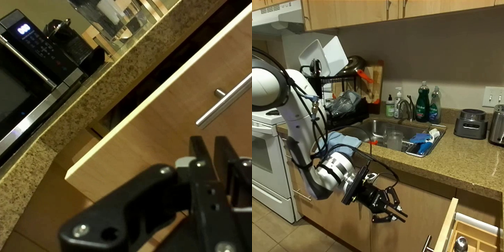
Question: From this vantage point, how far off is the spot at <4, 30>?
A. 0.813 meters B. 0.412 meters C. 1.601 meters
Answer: A.

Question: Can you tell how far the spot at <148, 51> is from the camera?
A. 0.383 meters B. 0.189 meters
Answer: A.

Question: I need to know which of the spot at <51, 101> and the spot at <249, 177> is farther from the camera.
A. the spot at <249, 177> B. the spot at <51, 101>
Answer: B.

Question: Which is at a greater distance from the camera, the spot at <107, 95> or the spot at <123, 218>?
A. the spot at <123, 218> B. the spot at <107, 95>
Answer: B.

